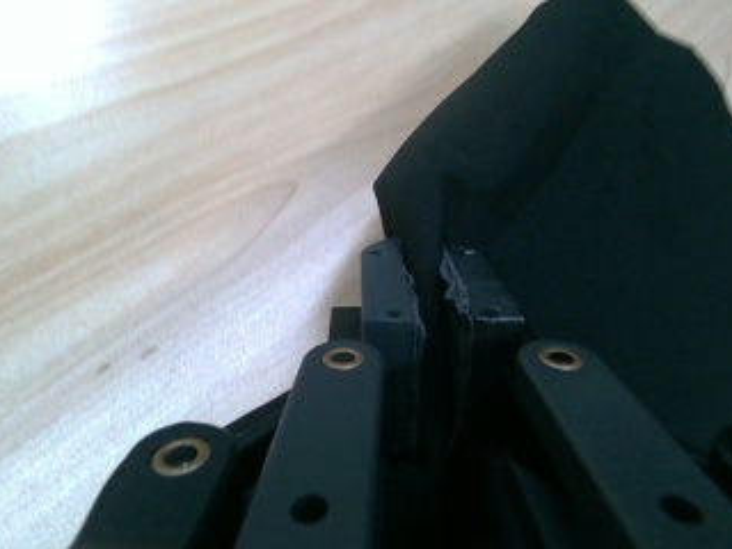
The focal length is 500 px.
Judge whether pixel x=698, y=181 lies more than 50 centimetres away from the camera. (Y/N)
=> N.
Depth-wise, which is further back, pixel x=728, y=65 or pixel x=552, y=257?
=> Pixel x=728, y=65.
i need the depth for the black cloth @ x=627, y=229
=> About 18.8 centimetres.
